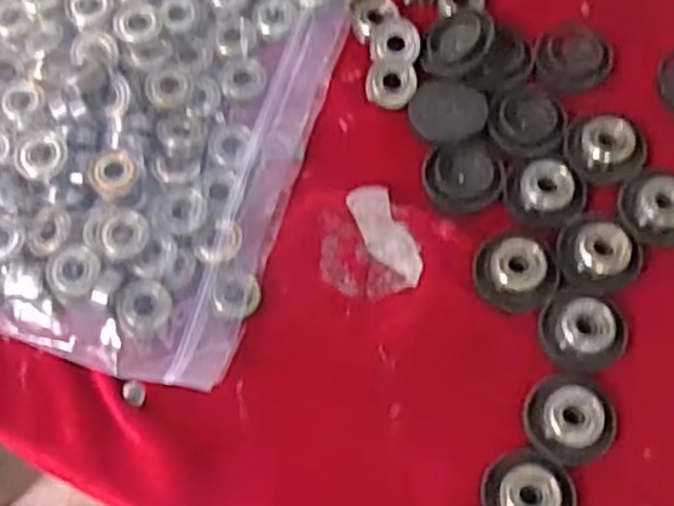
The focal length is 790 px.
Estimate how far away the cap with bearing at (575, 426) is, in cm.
29.9
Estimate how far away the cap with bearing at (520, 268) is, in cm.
31.4
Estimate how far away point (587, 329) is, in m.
0.302
